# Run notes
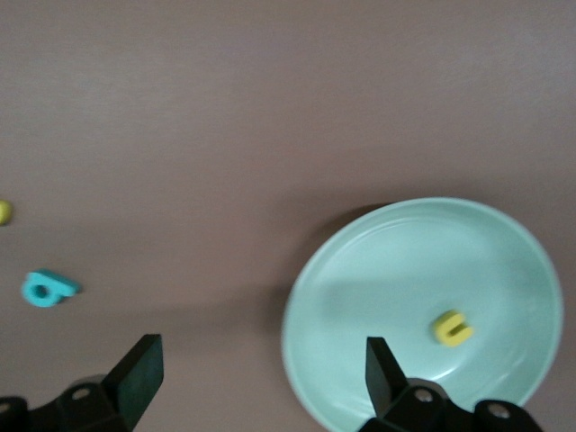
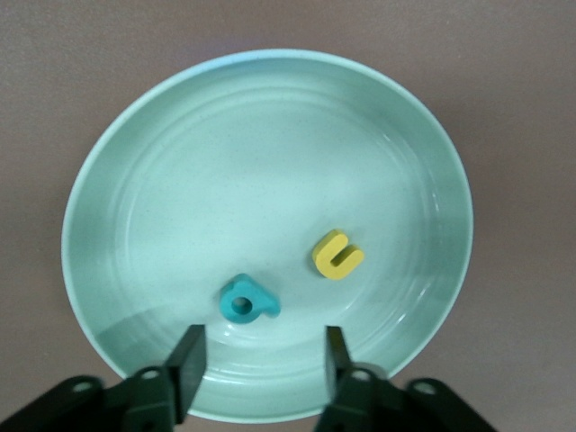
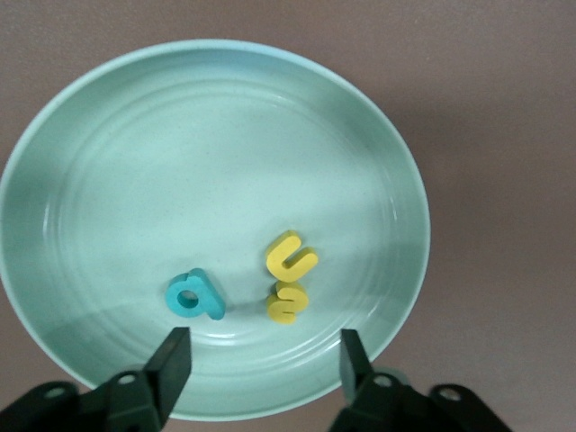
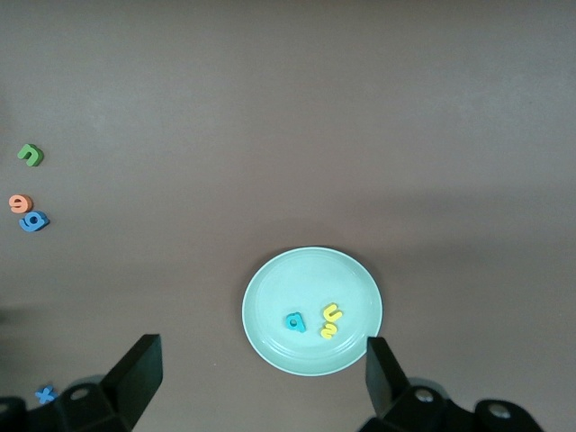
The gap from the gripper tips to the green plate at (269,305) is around 35.4 centimeters.
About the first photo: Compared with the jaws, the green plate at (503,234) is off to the right.
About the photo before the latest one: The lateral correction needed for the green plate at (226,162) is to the left.
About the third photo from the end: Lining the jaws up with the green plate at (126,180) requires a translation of 6.4 centimeters left and 7.7 centimeters up.
